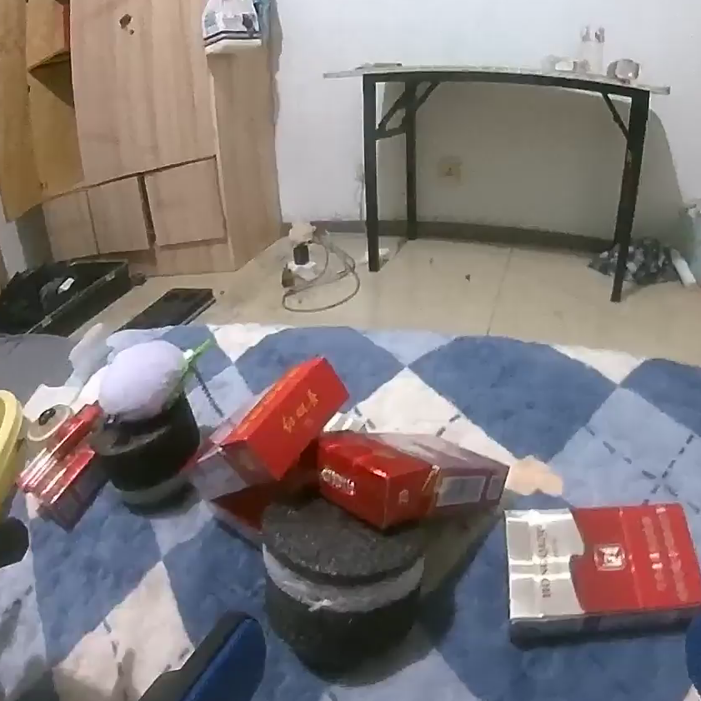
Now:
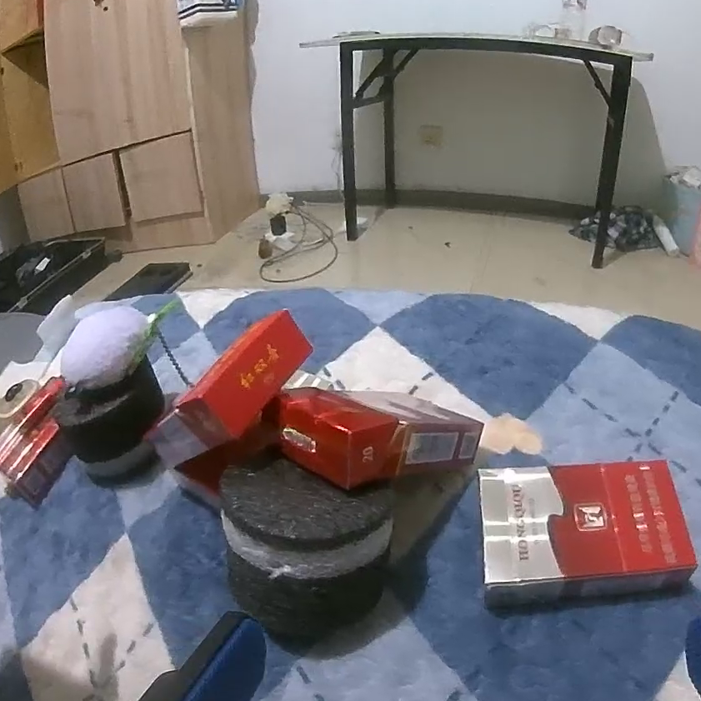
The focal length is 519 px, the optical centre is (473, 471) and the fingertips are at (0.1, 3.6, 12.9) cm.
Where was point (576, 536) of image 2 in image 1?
[596, 575]
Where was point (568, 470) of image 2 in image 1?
[588, 512]
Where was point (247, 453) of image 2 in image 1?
[285, 491]
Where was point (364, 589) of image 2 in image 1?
[395, 622]
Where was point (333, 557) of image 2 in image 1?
[369, 592]
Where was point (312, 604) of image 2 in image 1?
[344, 635]
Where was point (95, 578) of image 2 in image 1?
[129, 603]
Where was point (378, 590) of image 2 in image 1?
[408, 623]
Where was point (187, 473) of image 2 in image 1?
[223, 507]
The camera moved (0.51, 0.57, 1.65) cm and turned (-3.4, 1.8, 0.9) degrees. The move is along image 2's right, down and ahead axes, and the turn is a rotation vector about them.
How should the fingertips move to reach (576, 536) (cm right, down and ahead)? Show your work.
In image 1: (596, 575)
Lens distortion: small
Without the rotation = (596, 575) rotated by (3.4, -1.8, -0.9) degrees = (579, 541)
Shift in y = 541 - 536 = 5 px, too small to triangulate
Estimated depth ≈ 23.7 cm
Right of the camera = (x - centre x) × depth / focal length = (576 - 473) × 23.7 / 519 = 4.7 cm
Down from the camera = (y - centre y) × depth / focal length = (536 - 471) × 23.7 / 519 = 3.0 cm
From the fingertips = (right, down, depth) - fingertips = (4.7, 3.0, 23.7) - (0.1, 3.6, 12.9) = (4.6, -0.6, 10.8) cm
Between the fingers? no
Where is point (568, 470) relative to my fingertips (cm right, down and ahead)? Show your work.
In image 1: (588, 512)
Lens distortion: small
Without the rotation = (588, 512) rotated by (3.4, -1.8, -0.9) degrees = (571, 479)
Shift in y = 479 - 470 = 9 px, too small to triangulate
Estimated depth ≈ 26.2 cm
Right of the camera = (x - centre x) × depth / focal length = (568 - 473) × 26.2 / 519 = 4.8 cm
Down from the camera = (y - centre y) × depth / focal length = (470 - 471) × 26.2 / 519 = -0.1 cm
From the fingertips = (right, down, depth) - fingertips = (4.8, -0.1, 26.2) - (0.1, 3.6, 12.9) = (4.7, -3.7, 13.3) cm
Between the fingers? no
